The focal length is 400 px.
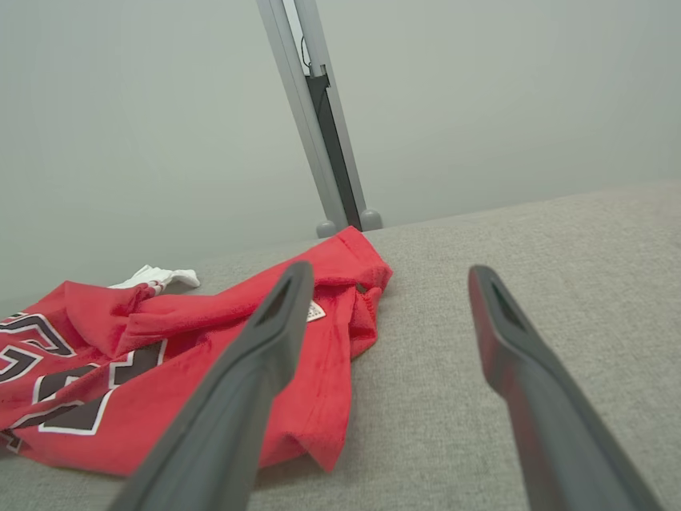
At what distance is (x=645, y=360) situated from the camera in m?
0.174

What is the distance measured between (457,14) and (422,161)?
22.2 cm

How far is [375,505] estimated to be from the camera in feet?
0.510

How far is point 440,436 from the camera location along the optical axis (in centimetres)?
17.2

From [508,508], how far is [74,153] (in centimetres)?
85.7

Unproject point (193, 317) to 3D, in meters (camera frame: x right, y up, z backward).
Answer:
(-0.087, -0.037, -0.245)

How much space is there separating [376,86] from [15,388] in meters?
0.595

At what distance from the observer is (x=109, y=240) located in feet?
2.737

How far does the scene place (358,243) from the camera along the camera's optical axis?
32.1 centimetres

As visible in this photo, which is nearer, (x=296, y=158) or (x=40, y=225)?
(x=296, y=158)

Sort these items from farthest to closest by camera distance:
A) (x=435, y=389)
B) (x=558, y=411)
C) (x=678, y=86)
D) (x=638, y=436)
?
(x=678, y=86) → (x=435, y=389) → (x=638, y=436) → (x=558, y=411)

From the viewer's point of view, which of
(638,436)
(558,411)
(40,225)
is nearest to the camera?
(558,411)

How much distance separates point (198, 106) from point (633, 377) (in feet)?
2.341

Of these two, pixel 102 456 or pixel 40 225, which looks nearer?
pixel 102 456

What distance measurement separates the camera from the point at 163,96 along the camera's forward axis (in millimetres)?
694

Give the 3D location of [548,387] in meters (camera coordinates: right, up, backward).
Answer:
(0.037, -0.023, -0.064)

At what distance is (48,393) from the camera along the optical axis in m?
0.232

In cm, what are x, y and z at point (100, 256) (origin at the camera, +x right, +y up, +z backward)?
(-47.8, -0.4, -85.5)

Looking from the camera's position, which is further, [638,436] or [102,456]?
[102,456]

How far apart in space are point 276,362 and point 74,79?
79.7 centimetres

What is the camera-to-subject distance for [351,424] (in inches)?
7.57

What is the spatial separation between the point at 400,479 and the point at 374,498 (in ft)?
0.044

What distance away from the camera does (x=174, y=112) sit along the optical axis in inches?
27.76
